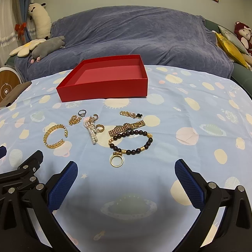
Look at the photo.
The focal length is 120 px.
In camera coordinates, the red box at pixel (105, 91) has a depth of 0.279 m.
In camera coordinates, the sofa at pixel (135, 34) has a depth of 0.940 m.
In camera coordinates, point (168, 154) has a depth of 0.185 m.
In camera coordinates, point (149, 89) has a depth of 0.319 m.
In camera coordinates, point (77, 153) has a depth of 0.192 m.
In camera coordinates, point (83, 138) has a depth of 0.214 m.
